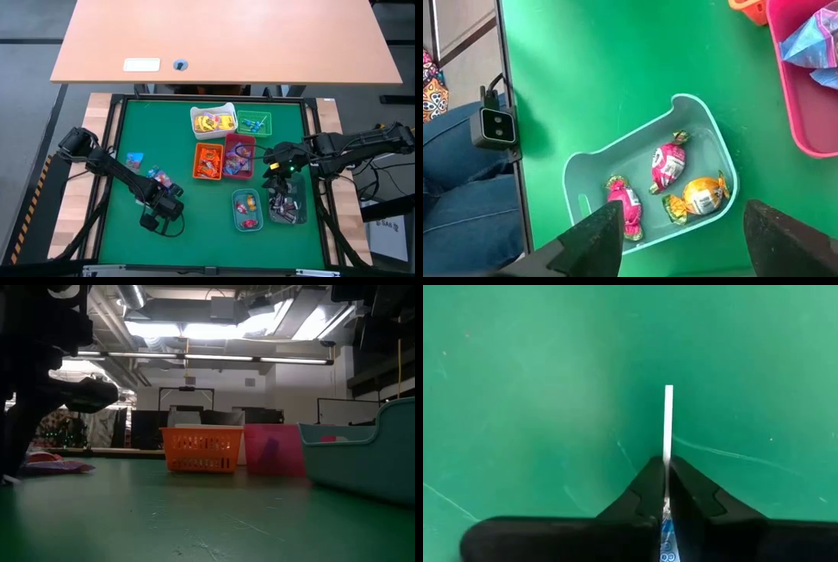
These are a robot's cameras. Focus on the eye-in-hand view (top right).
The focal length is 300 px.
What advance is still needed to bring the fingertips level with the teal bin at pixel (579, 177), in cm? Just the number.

17.5

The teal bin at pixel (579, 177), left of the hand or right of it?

left

